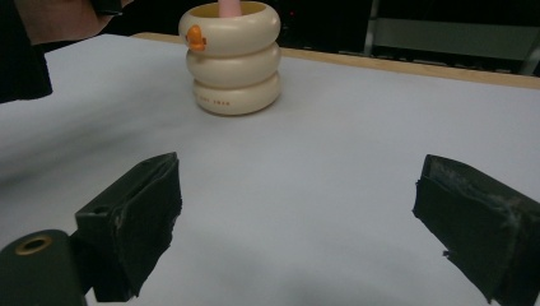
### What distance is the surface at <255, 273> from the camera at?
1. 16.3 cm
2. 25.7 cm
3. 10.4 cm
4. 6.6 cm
1

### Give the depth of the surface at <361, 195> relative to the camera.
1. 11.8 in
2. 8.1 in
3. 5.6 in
2

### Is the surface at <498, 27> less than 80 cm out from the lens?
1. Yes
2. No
2

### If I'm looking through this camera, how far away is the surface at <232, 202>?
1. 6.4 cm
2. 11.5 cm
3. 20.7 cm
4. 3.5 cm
3

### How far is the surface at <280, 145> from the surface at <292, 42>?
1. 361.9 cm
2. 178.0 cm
2

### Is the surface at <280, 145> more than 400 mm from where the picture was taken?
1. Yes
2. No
2

